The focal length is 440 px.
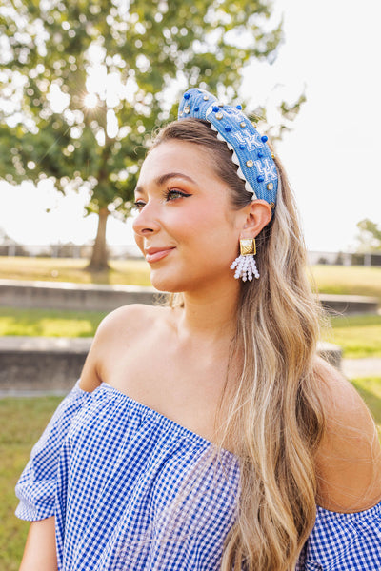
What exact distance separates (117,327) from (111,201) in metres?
12.6

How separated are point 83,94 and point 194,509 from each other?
13.7 metres

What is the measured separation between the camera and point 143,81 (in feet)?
40.3

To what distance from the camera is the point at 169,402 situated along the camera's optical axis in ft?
5.20

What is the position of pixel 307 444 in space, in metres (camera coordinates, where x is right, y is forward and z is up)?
(0.37, 1.42, -0.51)

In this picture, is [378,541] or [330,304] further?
[330,304]

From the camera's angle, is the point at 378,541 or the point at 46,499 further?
the point at 46,499

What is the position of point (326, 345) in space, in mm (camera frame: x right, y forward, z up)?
(1732, 5676, -772)

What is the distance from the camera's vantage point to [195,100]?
170 centimetres

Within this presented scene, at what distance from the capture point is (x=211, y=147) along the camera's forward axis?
1520 mm

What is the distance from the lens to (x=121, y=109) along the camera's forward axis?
14039 millimetres

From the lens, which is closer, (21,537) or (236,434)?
(236,434)

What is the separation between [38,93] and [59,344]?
31.9ft

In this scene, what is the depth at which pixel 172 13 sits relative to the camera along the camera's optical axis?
12391 mm

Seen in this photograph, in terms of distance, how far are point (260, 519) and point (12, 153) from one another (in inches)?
491

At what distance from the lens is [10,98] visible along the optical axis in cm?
1304

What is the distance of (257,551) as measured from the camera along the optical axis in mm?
1332

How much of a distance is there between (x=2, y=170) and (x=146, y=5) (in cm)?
592

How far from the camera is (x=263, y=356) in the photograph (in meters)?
1.52

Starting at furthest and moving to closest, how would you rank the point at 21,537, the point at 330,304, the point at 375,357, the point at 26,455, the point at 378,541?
the point at 330,304
the point at 375,357
the point at 26,455
the point at 21,537
the point at 378,541

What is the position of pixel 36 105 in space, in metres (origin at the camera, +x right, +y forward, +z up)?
(-4.35, 12.57, 5.10)

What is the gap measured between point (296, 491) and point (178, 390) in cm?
51

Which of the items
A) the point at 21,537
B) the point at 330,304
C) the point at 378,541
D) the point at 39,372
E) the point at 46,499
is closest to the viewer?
the point at 378,541
